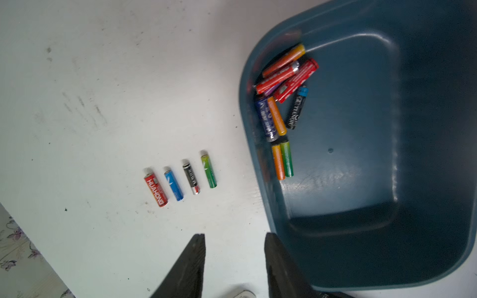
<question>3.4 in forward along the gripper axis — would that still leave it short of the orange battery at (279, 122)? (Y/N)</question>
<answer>Y</answer>
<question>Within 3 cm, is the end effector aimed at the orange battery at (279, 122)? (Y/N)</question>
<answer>N</answer>
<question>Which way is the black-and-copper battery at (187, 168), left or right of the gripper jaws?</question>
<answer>left</answer>
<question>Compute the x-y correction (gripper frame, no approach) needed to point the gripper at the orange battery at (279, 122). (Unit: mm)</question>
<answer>right 47 mm / up 27 mm</answer>
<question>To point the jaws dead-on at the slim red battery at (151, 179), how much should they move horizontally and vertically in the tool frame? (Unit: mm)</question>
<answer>left 118 mm / down 54 mm</answer>
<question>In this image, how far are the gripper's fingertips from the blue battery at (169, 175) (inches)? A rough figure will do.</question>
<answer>6 in</answer>
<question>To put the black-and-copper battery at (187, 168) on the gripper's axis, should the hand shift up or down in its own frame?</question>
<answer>down</answer>
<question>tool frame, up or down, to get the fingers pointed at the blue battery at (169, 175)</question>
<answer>down</answer>
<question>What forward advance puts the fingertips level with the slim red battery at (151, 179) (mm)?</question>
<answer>126 mm</answer>
